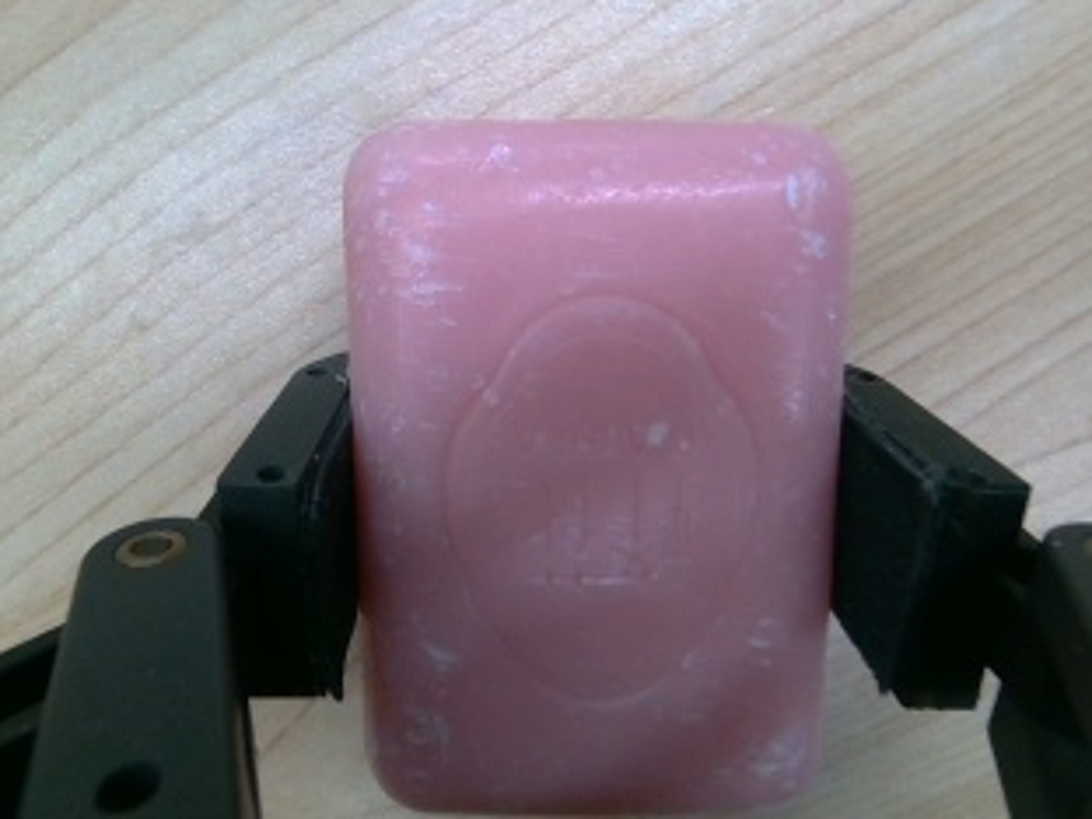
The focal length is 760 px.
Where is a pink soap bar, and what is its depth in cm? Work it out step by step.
Location: (600, 264)
Endpoints: (358, 467), (834, 467)
Size in the image = 834 - 358 = 476 px
Actual size ~ 4.6 cm
Depth = focal length * actual size / size in the image = 760 * 4.6 / 476 = 7.3 cm
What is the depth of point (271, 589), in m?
0.068
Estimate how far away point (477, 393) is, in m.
0.069
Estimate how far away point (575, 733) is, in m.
0.075
